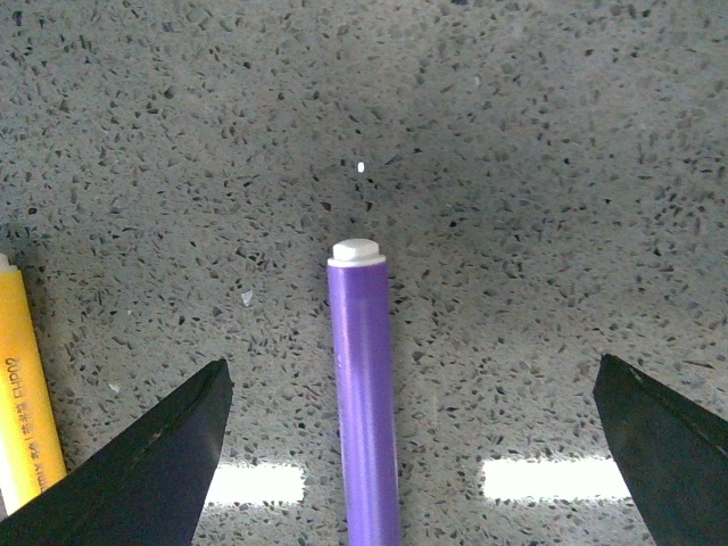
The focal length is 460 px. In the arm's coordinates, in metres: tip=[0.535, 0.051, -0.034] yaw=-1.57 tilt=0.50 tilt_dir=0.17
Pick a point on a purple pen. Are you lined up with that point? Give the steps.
Purple pen: pixel (364, 388)
Spot straight below the gripper: (402, 350)
Error right in the picture ≈ -0.010 m
Error up in the picture ≈ -0.009 m
Picture right, in the arm's axes = (cos(yaw), sin(yaw)) = (cos(-1.57), sin(-1.57)) = (0.001, -1.000)
Picture up, in the arm's axes = (-sin(yaw), cos(yaw)) = (1.000, 0.001)
Move = error right × picture right + error up × picture up = -0.010 × (0.001, -1.000) + (-0.009) × (1.000, 0.001) = (-0.009, 0.010) m
New position = tip + move = (0.535, 0.051) + (-0.009, 0.010) = (0.526, 0.061) m
Distance to move = √((-0.009)² + 0.010²) = 0.013 m
Lined up (within 0.02 m)? 0.013 < 0.02, so yes
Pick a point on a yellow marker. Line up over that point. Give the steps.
Yellow marker: pixel (25, 393)
Spot straight below the gripper: (402, 350)
Error right in the picture ≈ -0.108 m
Error up in the picture ≈ -0.015 m
Picture right, in the arm's axes = (cos(yaw), sin(yaw)) = (cos(-1.57), sin(-1.57)) = (0.001, -1.000)
Picture up, in the arm's axes = (-sin(yaw), cos(yaw)) = (1.000, 0.001)
Move = error right × picture right + error up × picture up = -0.108 × (0.001, -1.000) + (-0.015) × (1.000, 0.001) = (-0.015, 0.108) m
New position = tip + move = (0.535, 0.051) + (-0.015, 0.108) = (0.520, 0.159) m
Distance to move = √((-0.015)² + 0.108²) = 0.109 m
Already lined up (within 0.02 m)? 0.109 ≥ 0.02, so no
